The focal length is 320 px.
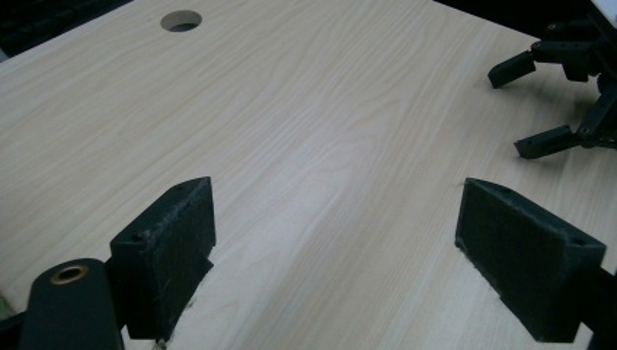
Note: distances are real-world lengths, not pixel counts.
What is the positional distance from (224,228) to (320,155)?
10.3 centimetres

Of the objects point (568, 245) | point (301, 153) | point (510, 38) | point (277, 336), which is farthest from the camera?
point (510, 38)

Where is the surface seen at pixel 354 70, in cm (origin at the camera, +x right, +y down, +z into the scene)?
(5.0, -11.5, 34.8)

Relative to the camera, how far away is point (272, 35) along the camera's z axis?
37.8 cm

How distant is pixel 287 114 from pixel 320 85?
56mm

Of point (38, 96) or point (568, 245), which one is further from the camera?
point (38, 96)

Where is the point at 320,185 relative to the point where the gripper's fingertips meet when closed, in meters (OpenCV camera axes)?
(0.000, 0.001, 0.149)

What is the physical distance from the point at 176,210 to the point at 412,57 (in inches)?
14.24

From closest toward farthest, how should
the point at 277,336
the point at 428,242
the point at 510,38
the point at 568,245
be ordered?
the point at 568,245 < the point at 277,336 < the point at 428,242 < the point at 510,38

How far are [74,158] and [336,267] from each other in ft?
0.781

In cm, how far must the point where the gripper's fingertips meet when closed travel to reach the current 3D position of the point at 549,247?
6.3

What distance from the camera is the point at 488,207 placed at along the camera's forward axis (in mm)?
84

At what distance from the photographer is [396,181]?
269mm

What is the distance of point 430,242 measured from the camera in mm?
239

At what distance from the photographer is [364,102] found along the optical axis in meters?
0.321

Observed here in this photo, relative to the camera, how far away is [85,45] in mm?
352

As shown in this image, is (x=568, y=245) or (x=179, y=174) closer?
(x=568, y=245)

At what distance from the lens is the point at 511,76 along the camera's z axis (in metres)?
0.328

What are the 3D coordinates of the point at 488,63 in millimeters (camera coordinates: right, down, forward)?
(210, -131, 368)

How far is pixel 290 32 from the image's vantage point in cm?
38.2

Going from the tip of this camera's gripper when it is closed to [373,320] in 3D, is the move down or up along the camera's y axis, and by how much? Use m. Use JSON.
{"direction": "down", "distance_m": 0.087}

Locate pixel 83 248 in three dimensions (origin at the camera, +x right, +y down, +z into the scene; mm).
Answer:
(-162, 53, 225)

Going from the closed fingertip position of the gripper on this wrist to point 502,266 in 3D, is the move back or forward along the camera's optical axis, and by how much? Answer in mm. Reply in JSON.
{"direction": "back", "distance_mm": 35}

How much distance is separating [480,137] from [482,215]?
0.250 m

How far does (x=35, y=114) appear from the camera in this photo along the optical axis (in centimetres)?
29.4

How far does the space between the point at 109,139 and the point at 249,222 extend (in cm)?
15.4
